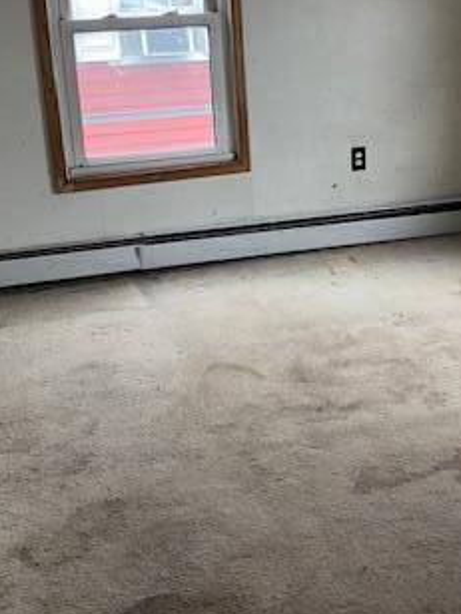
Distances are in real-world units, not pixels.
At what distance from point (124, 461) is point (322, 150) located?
7.54 feet

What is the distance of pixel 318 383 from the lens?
3.47m

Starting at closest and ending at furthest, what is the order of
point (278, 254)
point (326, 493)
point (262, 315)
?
point (326, 493) → point (262, 315) → point (278, 254)

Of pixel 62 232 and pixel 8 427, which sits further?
pixel 62 232

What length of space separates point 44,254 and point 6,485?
1796 millimetres

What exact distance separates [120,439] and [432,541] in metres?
1.14

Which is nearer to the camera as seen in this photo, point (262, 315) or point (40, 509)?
point (40, 509)

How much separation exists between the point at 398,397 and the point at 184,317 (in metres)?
1.19

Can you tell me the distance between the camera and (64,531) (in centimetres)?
274

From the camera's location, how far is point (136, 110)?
453cm

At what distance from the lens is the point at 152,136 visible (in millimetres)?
4596

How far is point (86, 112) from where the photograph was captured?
447cm

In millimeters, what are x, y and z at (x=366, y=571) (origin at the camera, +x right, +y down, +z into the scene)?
(365, 700, 2472)

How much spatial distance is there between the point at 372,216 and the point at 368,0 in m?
1.16

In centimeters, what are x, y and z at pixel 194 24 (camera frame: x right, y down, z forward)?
(-18, -139, 437)

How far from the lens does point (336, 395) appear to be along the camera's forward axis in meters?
3.38

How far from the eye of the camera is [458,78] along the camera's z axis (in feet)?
15.7

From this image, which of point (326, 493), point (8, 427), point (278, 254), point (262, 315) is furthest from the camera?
point (278, 254)

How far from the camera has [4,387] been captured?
360cm

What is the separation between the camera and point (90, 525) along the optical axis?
9.03 ft

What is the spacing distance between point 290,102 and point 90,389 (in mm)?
1920

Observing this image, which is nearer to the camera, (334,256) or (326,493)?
(326,493)

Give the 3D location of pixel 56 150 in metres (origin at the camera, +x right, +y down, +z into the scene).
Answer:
(-0.84, -0.76, 4.39)
